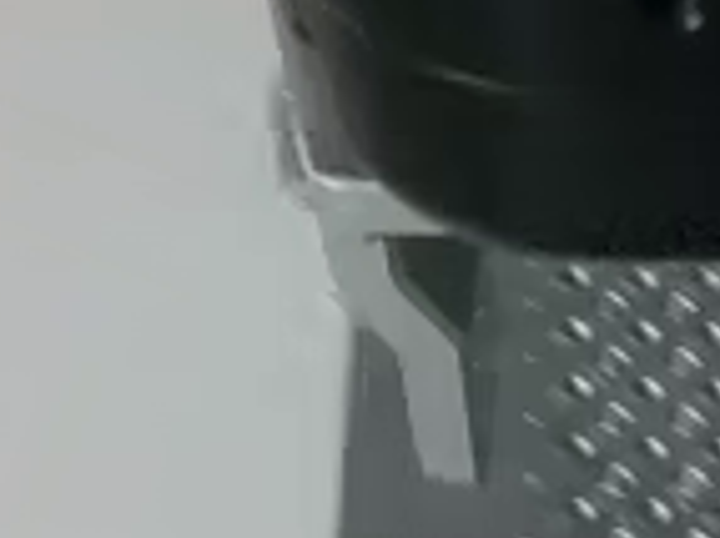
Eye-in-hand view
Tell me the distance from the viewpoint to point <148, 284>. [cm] 46.9
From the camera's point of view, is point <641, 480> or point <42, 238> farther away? point <42, 238>
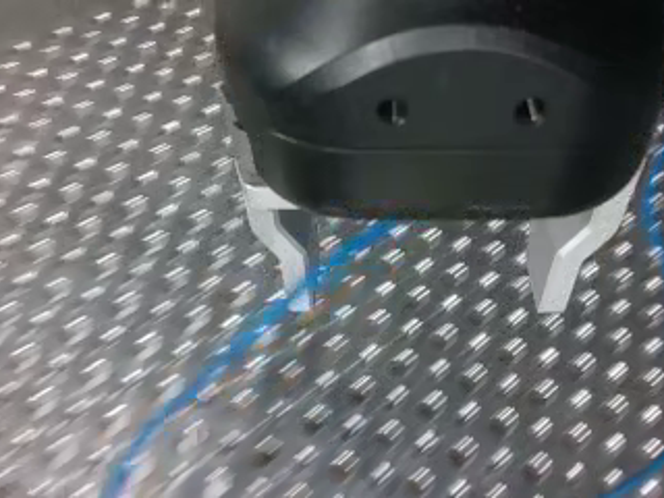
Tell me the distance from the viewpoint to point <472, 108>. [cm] 7.7
